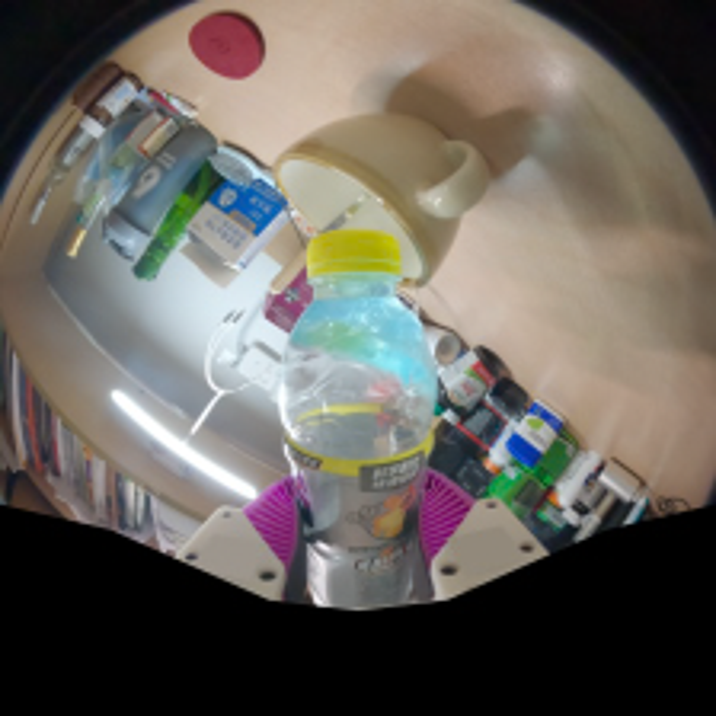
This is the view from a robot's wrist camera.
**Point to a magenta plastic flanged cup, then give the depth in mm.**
no magenta plastic flanged cup in view

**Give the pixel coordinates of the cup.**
(385, 167)

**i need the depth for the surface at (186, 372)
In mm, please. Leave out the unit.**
617

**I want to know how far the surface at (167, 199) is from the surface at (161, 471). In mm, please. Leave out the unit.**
419

